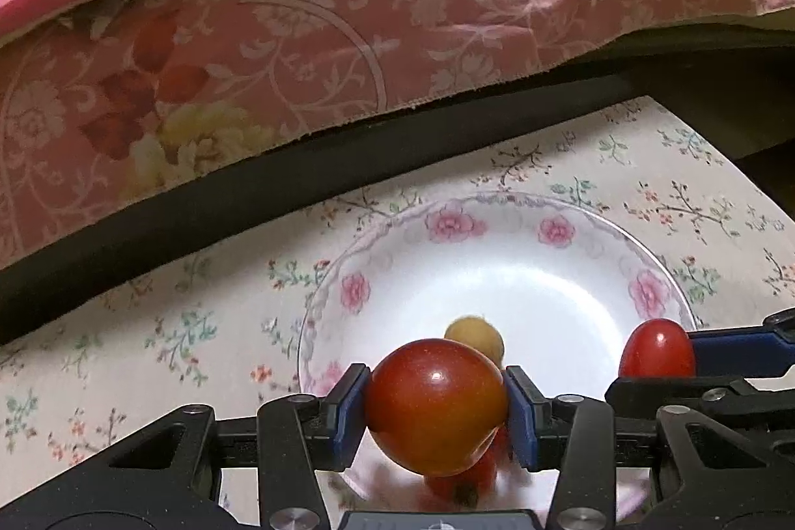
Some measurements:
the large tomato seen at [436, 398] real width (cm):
4
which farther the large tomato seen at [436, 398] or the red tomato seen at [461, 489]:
red tomato
